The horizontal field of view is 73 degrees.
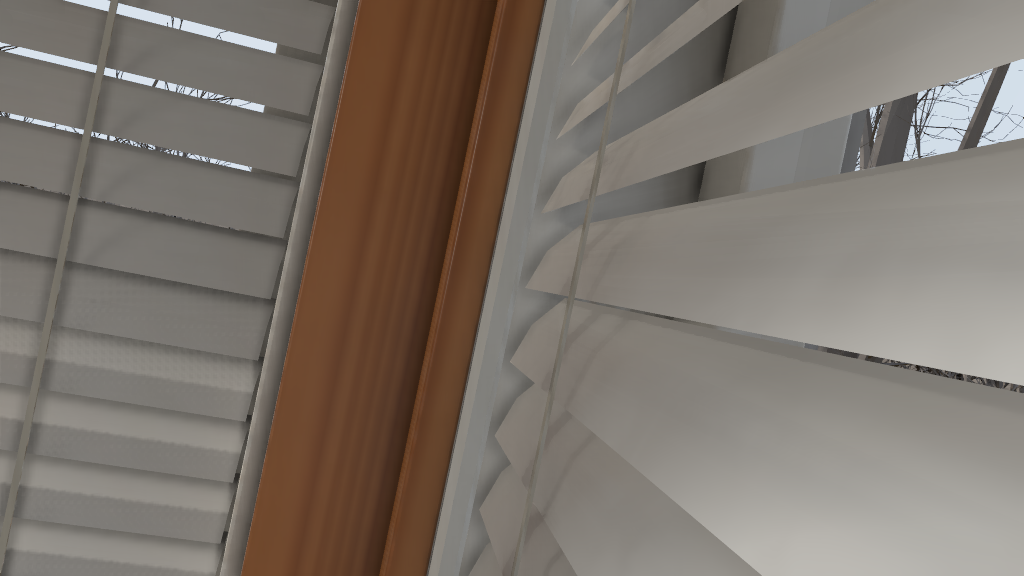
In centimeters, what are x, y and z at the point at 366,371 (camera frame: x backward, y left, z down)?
(-32.1, 6.8, 3.9)

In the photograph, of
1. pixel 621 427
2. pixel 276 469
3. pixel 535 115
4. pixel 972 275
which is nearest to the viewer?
pixel 972 275

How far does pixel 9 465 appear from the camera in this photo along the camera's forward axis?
334mm

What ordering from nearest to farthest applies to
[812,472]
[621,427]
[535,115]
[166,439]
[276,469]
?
[812,472]
[621,427]
[535,115]
[276,469]
[166,439]

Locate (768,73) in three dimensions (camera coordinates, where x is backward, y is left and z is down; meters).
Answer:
(-0.131, -0.049, -0.041)

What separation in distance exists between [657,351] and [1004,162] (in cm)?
9.1

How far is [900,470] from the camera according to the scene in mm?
81

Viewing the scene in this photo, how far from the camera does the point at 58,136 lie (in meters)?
0.336

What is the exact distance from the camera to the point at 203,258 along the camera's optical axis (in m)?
0.341

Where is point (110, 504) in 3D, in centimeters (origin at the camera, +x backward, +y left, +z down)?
(-33.7, 19.6, 10.6)

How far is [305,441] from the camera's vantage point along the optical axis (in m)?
0.318

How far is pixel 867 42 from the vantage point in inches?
3.90

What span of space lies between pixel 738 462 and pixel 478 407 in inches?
4.15

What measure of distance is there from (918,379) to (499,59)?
0.237 meters

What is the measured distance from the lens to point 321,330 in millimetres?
317

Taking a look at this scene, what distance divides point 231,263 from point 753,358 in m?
0.284

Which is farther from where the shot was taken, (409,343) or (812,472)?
(409,343)

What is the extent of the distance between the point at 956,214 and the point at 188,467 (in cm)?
34.9

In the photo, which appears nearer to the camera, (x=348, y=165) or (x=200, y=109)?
(x=348, y=165)

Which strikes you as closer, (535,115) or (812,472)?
(812,472)

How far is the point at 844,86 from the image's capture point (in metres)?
0.098

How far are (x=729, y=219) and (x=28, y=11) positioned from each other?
0.349 meters

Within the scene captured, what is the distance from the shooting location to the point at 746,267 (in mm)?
118
